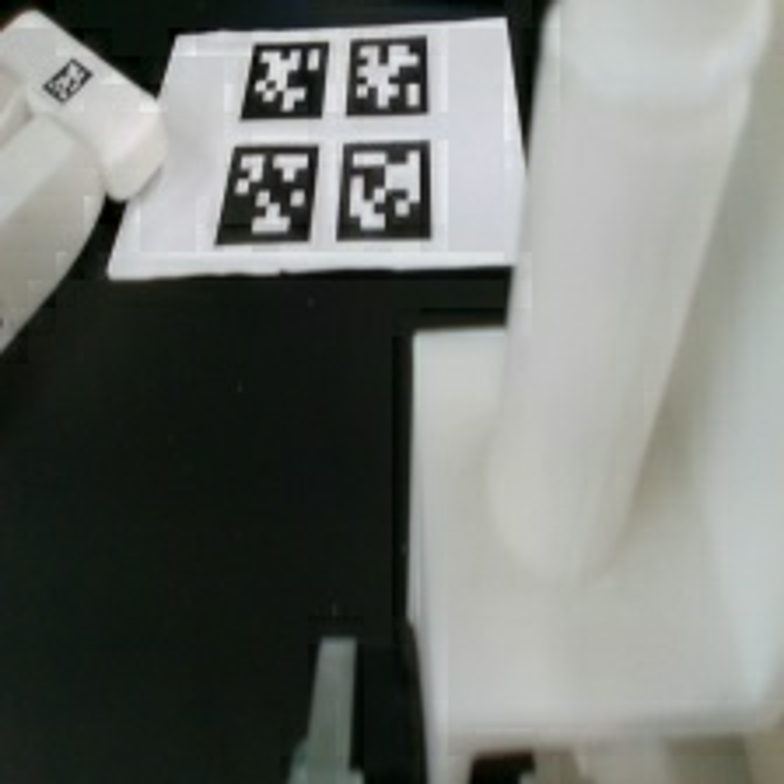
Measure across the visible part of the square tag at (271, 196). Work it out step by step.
Physical size ≈ 4.6 cm
Edges: (225, 196), (313, 196)
Apparent size = 313 - 225 = 88 px
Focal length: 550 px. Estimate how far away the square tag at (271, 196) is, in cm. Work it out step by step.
Distance from the camera = focal length · physical size / apparent size = 550 · 4.6 / 88 = 28.8 cm
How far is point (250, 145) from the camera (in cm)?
30.4
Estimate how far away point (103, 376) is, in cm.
24.4
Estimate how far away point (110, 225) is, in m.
0.283
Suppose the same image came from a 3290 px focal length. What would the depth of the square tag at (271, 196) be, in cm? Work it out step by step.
Distance from the camera = focal length · physical size / apparent size = 3290 · 4.6 / 88 = 172.0 cm
